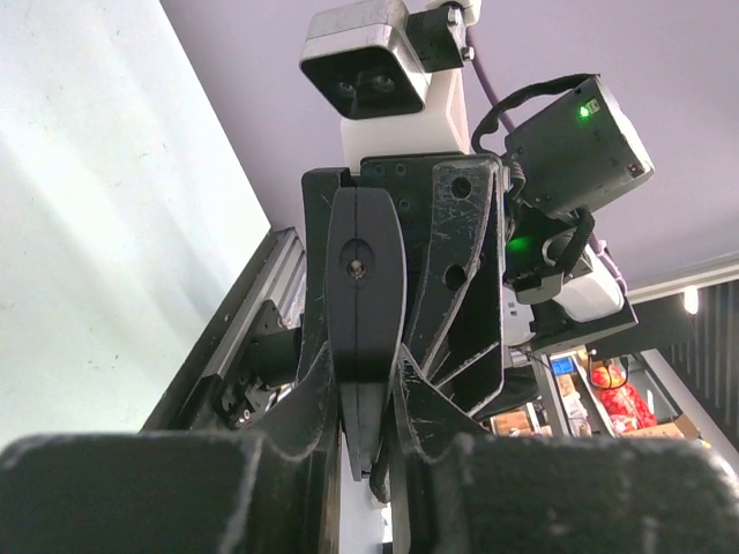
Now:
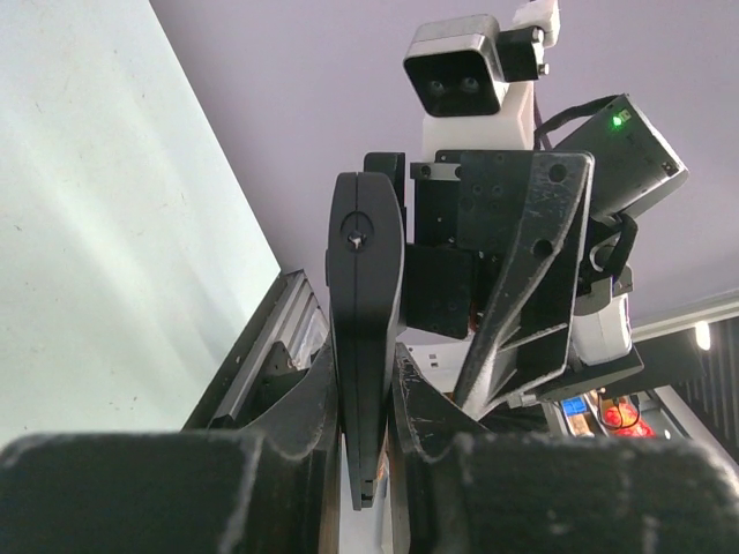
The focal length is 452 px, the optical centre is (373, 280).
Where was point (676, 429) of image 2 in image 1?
[659, 391]
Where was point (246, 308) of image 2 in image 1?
[234, 265]
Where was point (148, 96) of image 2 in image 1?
[123, 33]
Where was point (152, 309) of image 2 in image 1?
[133, 265]
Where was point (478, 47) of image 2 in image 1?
moved
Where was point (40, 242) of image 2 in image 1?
[5, 191]
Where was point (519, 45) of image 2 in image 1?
moved
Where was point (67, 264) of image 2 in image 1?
[37, 216]
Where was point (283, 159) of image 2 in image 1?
[272, 109]
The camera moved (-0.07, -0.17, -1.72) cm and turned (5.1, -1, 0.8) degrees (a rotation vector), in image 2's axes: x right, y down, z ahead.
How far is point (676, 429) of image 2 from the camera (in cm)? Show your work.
In image 1: (659, 391)
Lens distortion: small
With the camera's turn undone = (659, 391) rotated by (-5.1, 1, -0.8) degrees = (680, 432)
Parallax in x = 680 − 676 = 4 px, too small to triangulate
Depth by eye ≈ 380.0 cm
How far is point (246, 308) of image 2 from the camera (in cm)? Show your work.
In image 1: (234, 265)
Lens distortion: small
With the camera's turn undone = (234, 265) rotated by (-5.1, 1, -0.8) degrees = (243, 307)
Parallax in x = 243 − 246 = -3 px, too small to triangulate
Depth by eye ≈ 59.7 cm
